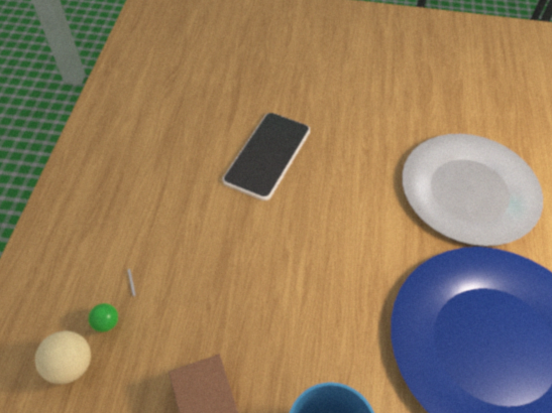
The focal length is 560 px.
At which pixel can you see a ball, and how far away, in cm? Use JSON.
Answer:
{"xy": [103, 317], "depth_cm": 64.7}

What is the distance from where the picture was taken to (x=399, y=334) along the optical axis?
65.7cm

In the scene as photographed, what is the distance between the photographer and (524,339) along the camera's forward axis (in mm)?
666

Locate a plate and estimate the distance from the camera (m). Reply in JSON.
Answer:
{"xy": [501, 351], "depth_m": 0.657}

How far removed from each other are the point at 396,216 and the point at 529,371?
25.7 cm

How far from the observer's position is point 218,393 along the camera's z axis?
58.9 centimetres

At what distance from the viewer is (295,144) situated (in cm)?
83.5

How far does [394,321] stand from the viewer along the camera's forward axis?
665mm

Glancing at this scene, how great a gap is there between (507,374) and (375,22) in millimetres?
657

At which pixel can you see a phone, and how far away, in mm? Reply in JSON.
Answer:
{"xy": [266, 156], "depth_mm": 820}

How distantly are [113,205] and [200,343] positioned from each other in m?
0.239

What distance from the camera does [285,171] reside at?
2.646 ft

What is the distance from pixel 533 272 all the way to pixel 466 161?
198mm

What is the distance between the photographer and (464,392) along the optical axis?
2.060 feet

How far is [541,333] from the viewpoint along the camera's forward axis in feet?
2.200

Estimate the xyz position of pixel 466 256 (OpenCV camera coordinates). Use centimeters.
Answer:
(24.9, 6.5, 72.1)

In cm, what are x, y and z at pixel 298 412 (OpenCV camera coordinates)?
(2.3, 21.4, 57.7)
